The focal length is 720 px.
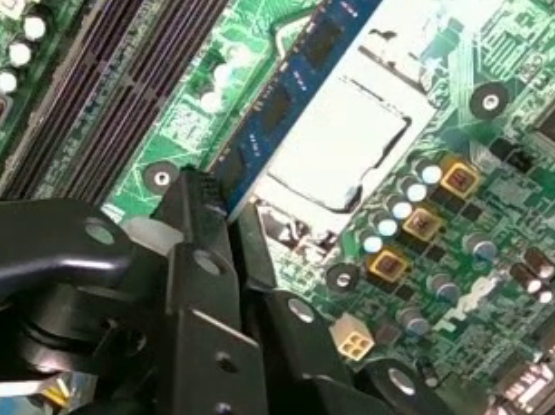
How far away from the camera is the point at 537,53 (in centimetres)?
23.8

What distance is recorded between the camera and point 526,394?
28.8cm

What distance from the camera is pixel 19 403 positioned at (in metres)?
0.27

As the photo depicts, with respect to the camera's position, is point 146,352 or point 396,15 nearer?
point 146,352

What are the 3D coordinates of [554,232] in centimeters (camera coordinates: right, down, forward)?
(9.4, 1.0, 26.8)

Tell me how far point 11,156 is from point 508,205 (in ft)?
0.54

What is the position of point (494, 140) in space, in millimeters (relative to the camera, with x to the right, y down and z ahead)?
(68, -21, 247)

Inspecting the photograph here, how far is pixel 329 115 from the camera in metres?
0.23

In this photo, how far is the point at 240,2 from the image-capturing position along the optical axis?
0.21 meters

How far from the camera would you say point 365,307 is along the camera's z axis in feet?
0.87

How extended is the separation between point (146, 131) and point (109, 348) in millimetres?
121

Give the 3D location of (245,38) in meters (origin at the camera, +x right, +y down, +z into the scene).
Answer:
(-0.010, -0.049, 0.217)

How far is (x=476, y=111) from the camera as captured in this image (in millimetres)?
242

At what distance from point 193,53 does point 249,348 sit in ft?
0.43

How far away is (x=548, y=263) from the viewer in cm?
26.8

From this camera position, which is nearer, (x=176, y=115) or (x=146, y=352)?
(x=146, y=352)

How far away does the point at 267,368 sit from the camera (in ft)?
0.38

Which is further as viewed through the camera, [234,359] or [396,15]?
[396,15]

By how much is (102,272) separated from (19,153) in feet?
0.37

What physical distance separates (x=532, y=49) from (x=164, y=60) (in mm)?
112

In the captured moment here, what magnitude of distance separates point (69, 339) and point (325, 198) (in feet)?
0.46
